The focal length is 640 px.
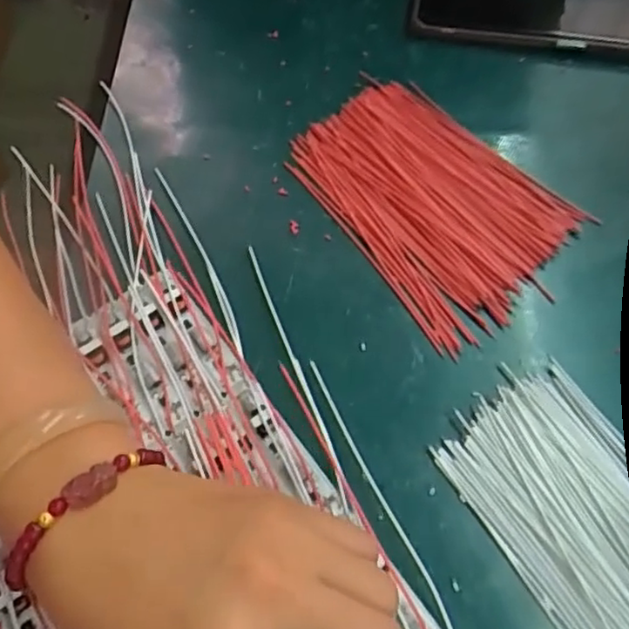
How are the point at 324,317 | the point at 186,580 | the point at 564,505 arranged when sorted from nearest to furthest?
the point at 186,580 → the point at 564,505 → the point at 324,317

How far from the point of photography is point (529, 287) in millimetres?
321

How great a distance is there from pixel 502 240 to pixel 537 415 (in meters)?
0.094

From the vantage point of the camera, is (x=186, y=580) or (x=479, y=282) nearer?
(x=186, y=580)

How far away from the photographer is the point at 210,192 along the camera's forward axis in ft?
1.162

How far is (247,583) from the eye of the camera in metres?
0.182

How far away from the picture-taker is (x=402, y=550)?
10.34 inches

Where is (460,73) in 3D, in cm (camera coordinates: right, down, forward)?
(9.1, -15.0, 39.7)

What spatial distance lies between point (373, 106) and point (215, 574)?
27.9 cm

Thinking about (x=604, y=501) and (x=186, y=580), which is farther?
(x=604, y=501)

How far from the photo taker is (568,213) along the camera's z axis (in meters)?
0.342

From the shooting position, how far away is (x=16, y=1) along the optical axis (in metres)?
1.487

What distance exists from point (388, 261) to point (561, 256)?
90mm

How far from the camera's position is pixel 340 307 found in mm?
317

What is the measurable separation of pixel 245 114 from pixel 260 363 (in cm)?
16.6

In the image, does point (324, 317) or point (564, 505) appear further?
point (324, 317)

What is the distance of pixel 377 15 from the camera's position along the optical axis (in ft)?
1.370

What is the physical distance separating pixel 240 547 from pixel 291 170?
227mm

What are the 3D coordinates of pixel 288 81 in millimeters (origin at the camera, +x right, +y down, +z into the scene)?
(-16, -143, 391)

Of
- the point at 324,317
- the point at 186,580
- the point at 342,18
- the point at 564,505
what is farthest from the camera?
the point at 342,18

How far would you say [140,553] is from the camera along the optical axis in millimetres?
196

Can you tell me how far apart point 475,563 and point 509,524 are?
0.071ft

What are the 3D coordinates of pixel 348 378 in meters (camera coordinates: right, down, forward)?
(0.016, 0.030, 0.300)
